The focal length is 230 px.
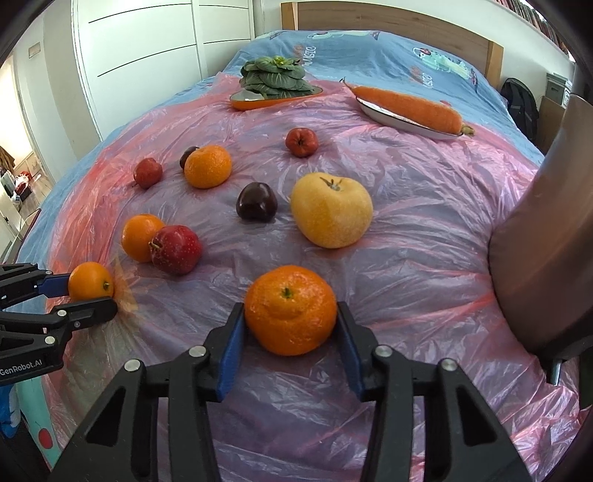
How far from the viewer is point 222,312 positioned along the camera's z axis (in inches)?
4.70

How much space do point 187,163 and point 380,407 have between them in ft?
0.724

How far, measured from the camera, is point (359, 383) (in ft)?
0.217

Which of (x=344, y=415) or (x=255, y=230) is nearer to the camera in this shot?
(x=344, y=415)

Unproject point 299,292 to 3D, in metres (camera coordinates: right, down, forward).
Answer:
(0.004, 0.019, 0.096)

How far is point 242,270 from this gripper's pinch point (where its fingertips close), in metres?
0.039

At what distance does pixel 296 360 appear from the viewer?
0.100m

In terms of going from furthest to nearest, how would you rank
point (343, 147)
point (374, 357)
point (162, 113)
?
1. point (162, 113)
2. point (343, 147)
3. point (374, 357)

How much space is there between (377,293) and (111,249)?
0.669ft

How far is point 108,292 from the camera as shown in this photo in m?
0.123

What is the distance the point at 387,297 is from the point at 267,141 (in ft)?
0.659

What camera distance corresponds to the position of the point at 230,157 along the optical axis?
0.197 metres

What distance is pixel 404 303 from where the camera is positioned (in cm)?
11.2

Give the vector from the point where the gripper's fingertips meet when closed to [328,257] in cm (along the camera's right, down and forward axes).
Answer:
(2.3, -3.1, 0.8)

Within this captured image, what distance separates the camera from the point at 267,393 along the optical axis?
0.292ft

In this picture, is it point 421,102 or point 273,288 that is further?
point 421,102

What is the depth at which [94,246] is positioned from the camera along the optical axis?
149 mm

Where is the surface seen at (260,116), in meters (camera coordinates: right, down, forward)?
(-0.040, -0.184, 0.277)

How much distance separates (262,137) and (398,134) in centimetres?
16.7

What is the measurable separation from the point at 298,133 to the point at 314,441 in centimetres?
23.3

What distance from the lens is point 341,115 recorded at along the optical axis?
0.280 metres

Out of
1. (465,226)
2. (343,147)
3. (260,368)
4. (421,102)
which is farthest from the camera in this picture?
(421,102)

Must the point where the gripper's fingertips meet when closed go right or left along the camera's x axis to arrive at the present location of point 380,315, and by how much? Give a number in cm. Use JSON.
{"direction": "right", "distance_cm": 4.7}

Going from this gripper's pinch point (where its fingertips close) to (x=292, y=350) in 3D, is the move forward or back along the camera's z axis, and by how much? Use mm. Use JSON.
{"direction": "back", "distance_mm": 34}

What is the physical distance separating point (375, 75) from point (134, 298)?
0.944m

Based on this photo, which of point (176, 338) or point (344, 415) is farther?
point (176, 338)

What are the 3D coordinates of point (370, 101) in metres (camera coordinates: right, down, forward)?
(0.129, -0.236, 0.292)
